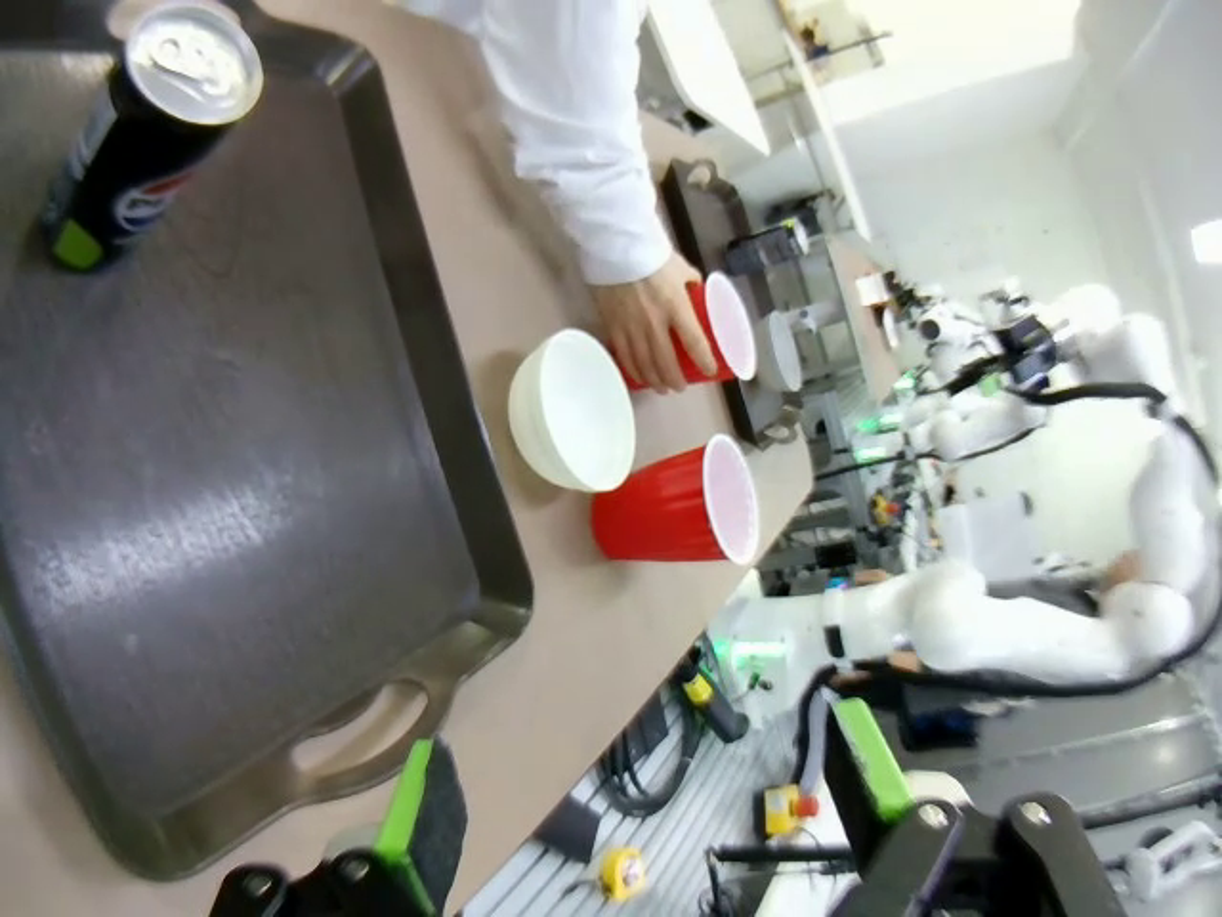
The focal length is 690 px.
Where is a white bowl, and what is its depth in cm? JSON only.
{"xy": [569, 405], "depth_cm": 46.4}
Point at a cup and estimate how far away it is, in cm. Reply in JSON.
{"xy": [690, 507], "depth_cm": 47.7}
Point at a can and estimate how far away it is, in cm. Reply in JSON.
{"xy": [184, 81], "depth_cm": 16.0}
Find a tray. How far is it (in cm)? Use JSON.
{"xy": [256, 524], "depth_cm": 28.4}
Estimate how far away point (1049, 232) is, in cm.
354.8
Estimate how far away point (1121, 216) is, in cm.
307.6
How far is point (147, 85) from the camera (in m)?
0.149
